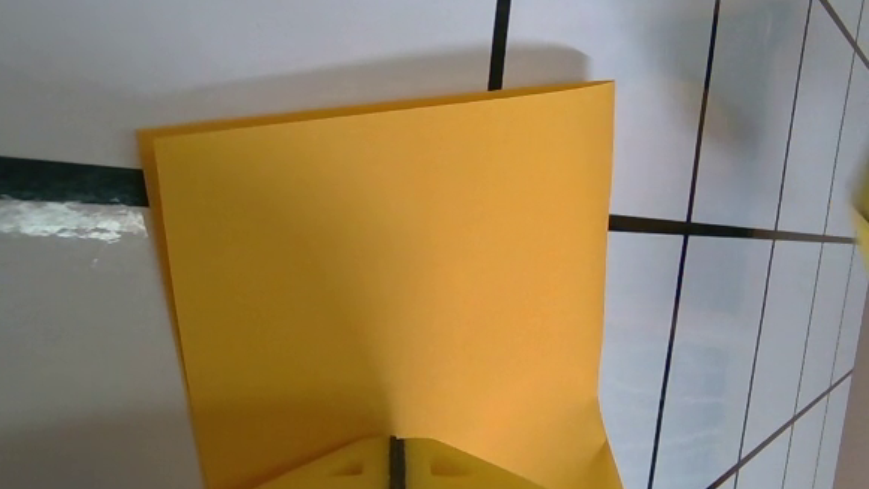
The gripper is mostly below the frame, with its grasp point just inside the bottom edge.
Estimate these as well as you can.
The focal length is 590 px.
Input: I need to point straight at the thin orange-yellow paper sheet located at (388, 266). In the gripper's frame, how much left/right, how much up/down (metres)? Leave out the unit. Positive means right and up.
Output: [-0.001, 0.030]
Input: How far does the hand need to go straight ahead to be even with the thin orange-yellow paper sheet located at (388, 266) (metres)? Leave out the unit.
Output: 0.012
